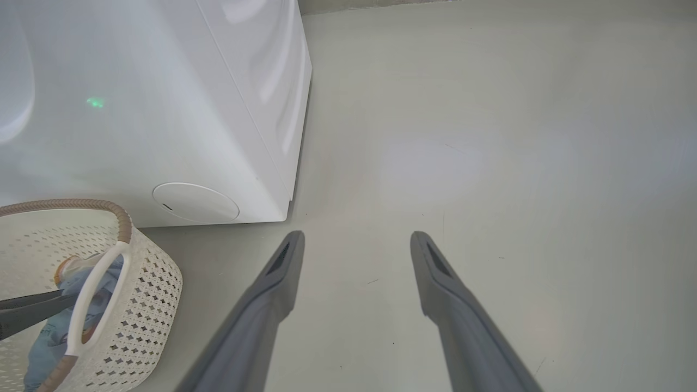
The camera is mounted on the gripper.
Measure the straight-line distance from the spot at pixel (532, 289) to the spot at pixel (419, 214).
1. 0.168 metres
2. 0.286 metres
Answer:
1.
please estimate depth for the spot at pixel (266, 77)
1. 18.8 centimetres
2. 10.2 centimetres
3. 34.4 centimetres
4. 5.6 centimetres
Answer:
3.
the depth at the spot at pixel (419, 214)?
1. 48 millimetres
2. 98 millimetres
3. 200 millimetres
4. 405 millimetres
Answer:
4.
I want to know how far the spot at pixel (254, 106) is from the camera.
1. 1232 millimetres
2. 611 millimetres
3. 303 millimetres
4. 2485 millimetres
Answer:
3.
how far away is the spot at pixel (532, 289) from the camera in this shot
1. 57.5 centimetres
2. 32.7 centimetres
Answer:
2.
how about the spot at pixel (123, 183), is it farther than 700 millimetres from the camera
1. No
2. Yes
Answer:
1.
